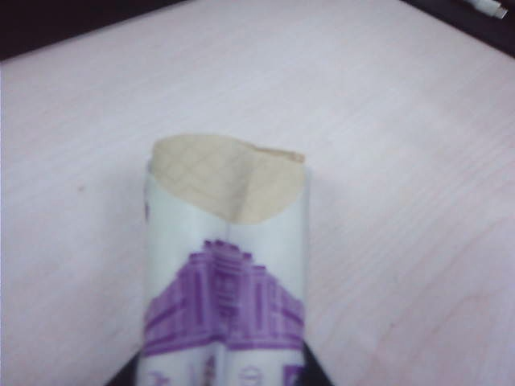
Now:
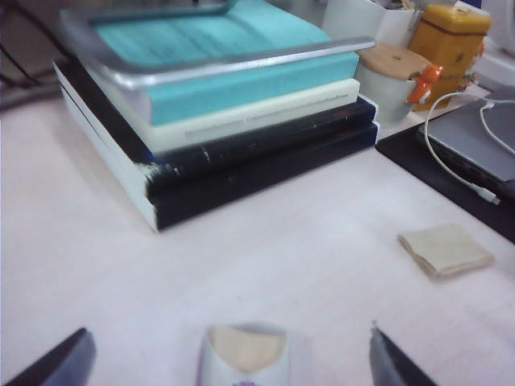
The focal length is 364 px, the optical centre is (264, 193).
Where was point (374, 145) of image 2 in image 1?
out of view
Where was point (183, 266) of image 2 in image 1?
out of view
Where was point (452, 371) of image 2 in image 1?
[478, 255]
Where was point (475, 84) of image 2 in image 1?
out of view
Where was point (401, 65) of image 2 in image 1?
out of view
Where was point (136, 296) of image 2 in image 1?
out of view
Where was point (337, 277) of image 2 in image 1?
[268, 133]
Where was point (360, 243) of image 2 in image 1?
[305, 77]
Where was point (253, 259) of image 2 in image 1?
[107, 119]
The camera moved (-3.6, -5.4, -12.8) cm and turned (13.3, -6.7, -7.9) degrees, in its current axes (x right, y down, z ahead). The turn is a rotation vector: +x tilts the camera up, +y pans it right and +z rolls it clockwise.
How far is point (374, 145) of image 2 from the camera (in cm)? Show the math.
Same point in image 1: out of view, so can't triangulate
Estimated depth ≈ 44.6 cm
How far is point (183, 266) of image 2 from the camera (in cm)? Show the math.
Same point in image 1: out of view, so can't triangulate
Estimated depth ≈ 27.5 cm
